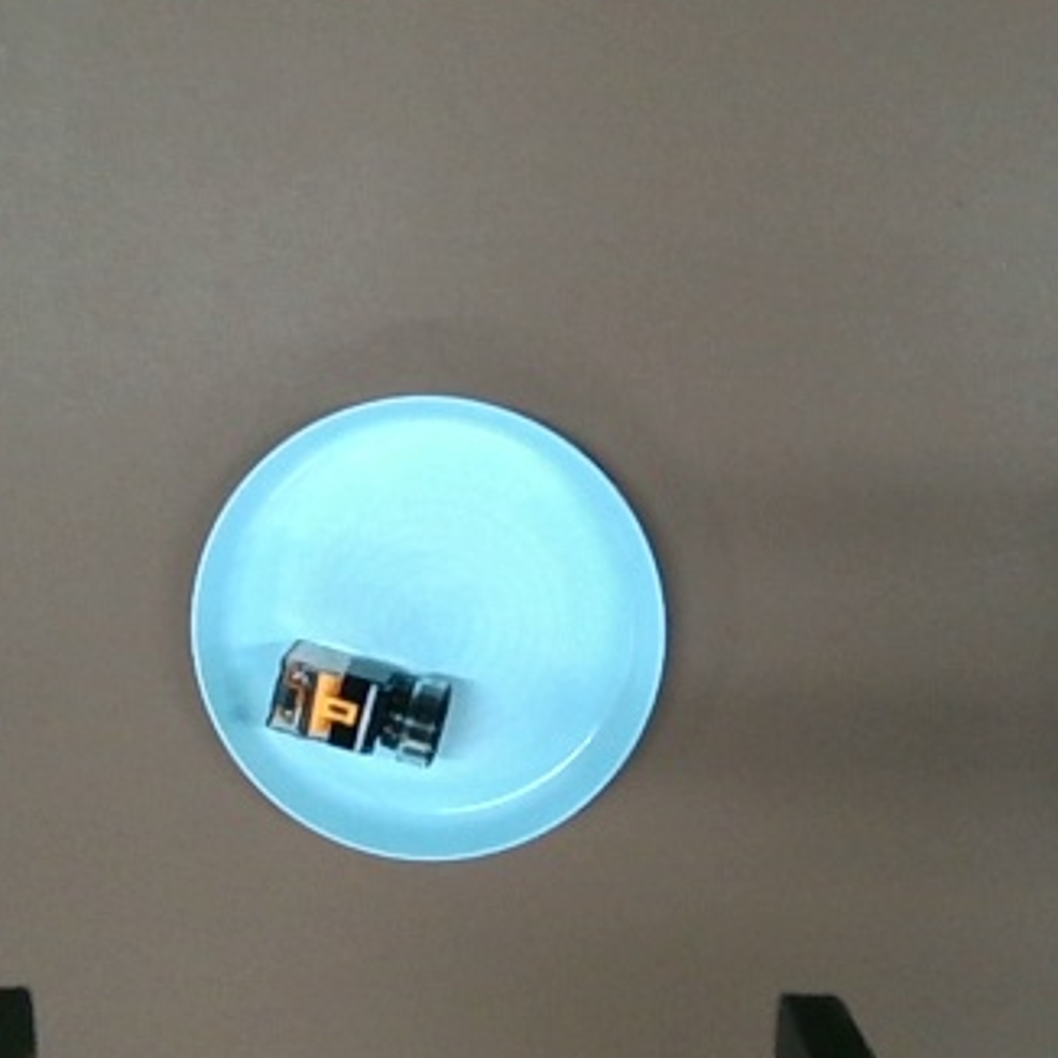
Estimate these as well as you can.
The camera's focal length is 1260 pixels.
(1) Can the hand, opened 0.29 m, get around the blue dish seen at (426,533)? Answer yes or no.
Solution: yes
